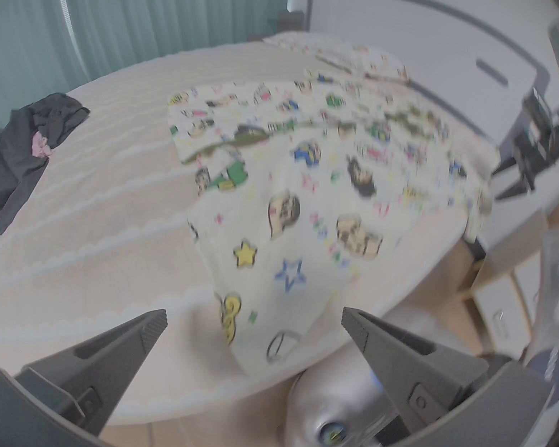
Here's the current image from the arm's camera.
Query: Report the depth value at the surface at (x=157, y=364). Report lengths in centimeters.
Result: 9.9 cm
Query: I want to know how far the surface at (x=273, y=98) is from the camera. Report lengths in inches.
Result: 12.8 in
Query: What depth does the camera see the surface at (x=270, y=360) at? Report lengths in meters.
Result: 0.122 m
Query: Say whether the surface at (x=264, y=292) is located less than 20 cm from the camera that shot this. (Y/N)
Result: Y
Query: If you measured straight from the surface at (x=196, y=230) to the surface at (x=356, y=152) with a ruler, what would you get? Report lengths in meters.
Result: 0.238 m
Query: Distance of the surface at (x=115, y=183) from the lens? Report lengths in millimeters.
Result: 181 mm
